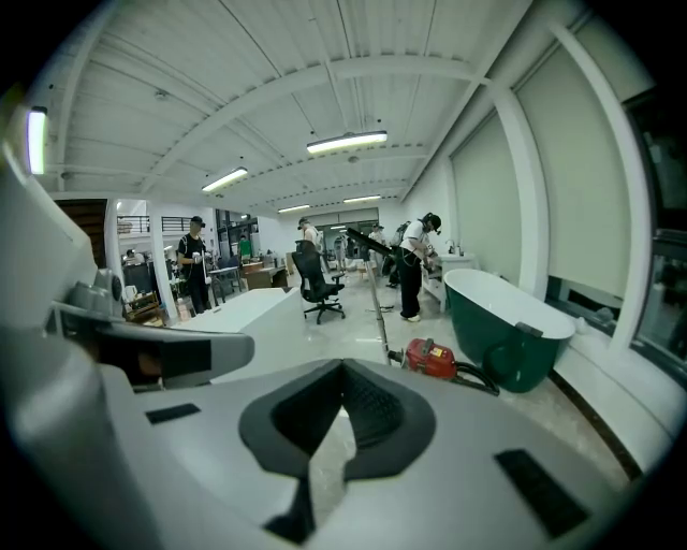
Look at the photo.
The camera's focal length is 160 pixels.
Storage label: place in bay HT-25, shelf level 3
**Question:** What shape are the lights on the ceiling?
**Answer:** Long, straight bars

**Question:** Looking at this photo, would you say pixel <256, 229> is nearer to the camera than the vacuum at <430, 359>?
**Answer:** No.

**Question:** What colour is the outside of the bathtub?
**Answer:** The outside of the bathtub is dark green.

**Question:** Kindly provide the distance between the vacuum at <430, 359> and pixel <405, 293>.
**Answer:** 1.34m.

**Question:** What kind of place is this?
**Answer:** A large indoor workspace

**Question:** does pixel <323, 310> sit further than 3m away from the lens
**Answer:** No.

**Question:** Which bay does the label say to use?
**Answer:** HT-25

